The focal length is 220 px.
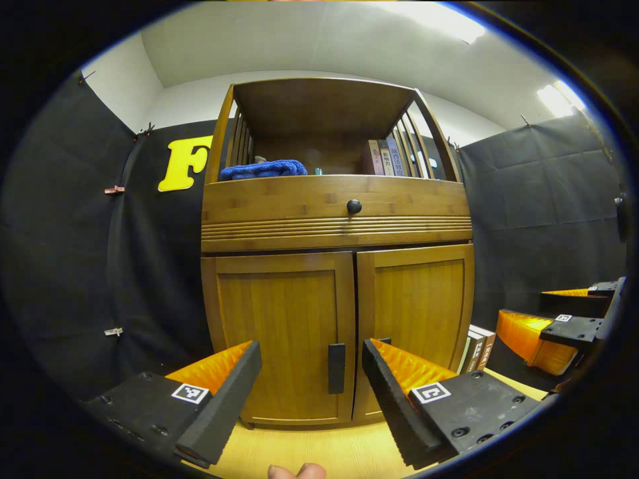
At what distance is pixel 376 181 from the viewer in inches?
15.79

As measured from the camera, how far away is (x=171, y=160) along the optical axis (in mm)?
767

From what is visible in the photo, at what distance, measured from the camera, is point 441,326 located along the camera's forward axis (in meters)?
0.38

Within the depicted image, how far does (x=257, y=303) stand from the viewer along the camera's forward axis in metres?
0.36

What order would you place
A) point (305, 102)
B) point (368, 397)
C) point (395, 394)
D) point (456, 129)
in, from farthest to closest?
point (456, 129) → point (305, 102) → point (368, 397) → point (395, 394)

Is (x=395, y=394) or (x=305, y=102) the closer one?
(x=395, y=394)

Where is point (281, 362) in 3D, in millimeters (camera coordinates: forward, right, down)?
(353, -72, 277)

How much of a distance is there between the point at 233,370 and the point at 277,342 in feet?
0.97

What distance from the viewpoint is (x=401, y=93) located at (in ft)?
1.69

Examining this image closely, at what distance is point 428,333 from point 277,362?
0.33m

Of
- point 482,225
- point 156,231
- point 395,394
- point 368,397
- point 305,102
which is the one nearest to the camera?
point 395,394

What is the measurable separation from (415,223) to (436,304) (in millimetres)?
200

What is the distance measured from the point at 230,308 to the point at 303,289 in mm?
146

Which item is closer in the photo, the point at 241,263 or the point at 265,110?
the point at 241,263

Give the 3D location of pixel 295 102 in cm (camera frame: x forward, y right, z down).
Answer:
(58.3, -7.7, -53.5)

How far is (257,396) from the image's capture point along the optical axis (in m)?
0.34

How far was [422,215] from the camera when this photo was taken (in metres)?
0.40

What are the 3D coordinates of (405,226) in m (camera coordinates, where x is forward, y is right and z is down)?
(0.390, 0.166, -0.029)

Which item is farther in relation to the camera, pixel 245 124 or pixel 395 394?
pixel 245 124

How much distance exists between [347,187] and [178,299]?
32.53 inches

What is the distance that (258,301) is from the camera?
14.25 inches

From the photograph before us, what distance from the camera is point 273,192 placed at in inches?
15.16

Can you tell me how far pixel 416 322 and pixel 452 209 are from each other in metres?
0.28
